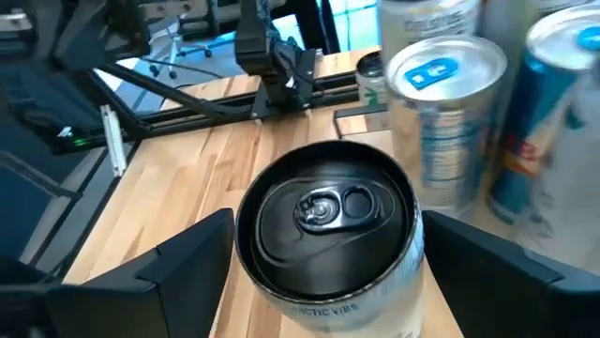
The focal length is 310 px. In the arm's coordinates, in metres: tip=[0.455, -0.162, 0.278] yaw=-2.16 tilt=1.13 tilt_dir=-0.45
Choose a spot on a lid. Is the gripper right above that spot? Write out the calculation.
Lid: pixel (328, 211)
Spot straight below the gripper: (335, 220)
Error right in the picture ≈ 0.000 m
Error up in the picture ≈ -0.007 m (measured parallel to the ground, though from here the point appears above the landing spot)
Picture right, in the arm's axes = (cos(yaw), sin(yaw)) = (cos(-2.16), sin(-2.16)) = (-0.556, -0.831)
Picture up, in the arm's axes = (-sin(yaw), cos(yaw)) = (0.831, -0.556)
Move = error right × picture right + error up × picture up = 0.000 × (-0.556, -0.831) + (-0.007) × (0.831, -0.556) = (-0.006, 0.004) m
Goal = tip + move = (0.455, -0.162) + (-0.006, 0.004) = (0.449, -0.158) m
Length of the move = √((-0.006)² + 0.004²) = 0.007 m
Lined up (within 0.02 m)? 0.007 < 0.02, so yes
